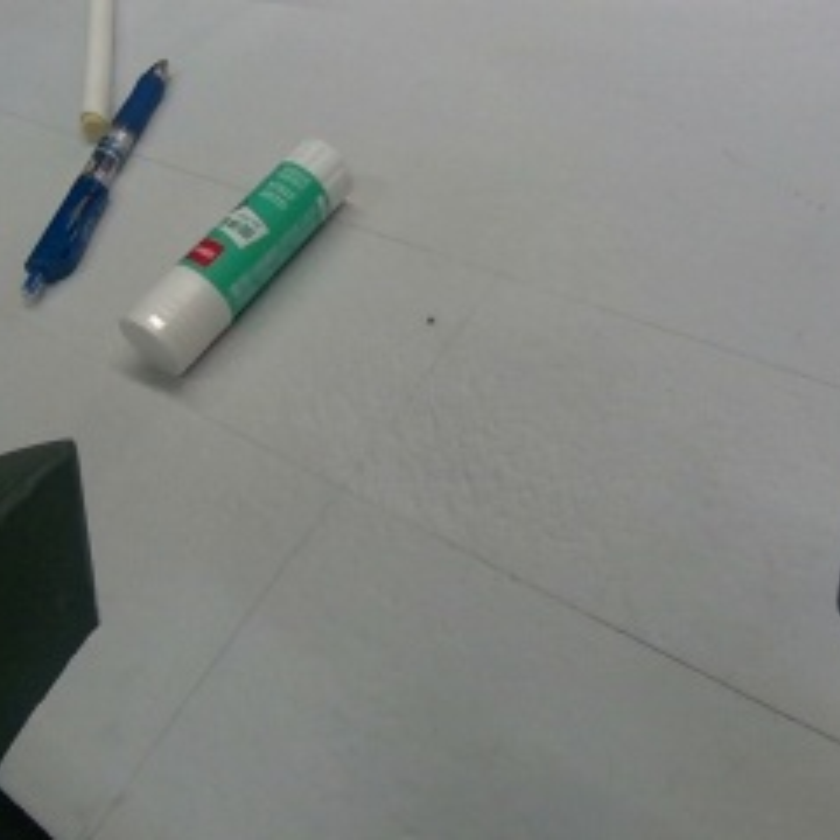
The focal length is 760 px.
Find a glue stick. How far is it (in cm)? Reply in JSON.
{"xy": [187, 309], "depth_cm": 23.8}
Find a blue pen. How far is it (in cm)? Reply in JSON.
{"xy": [57, 253], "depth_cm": 28.4}
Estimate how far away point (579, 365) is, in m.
0.228
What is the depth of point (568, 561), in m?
0.194
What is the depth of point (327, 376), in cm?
24.1
